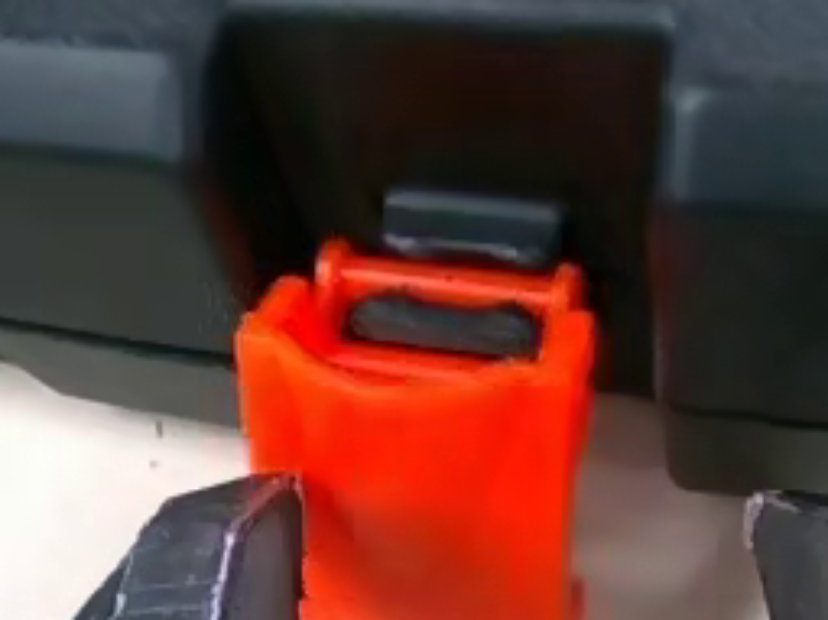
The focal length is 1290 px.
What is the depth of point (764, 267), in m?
0.089
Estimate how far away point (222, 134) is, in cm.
9.9
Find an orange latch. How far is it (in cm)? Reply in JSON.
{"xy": [420, 462], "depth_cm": 10.2}
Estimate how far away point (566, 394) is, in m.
0.097
